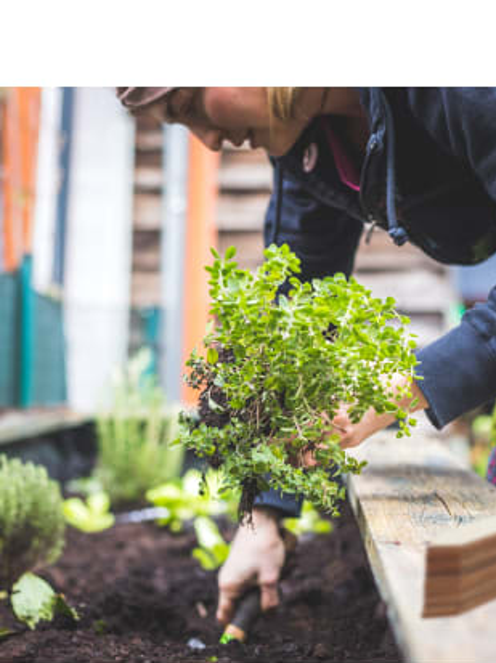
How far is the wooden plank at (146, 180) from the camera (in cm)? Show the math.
Opposite edges: (134, 179), (163, 179)
Physical size ~ 22.8 cm
Size in the image = 163 - 134 = 29 px
Focal length ~ 630 px
Depth = focal length * physical size / size in the image = 630 * 22.8 / 29 = 495.3 cm
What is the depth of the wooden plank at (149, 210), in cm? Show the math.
Opposite edges: (147, 194), (147, 230)
Physical size ~ 27.5 cm
Size in the image = 230 - 194 = 36 px
Depth = focal length * physical size / size in the image = 630 * 27.5 / 36 = 481.2 cm
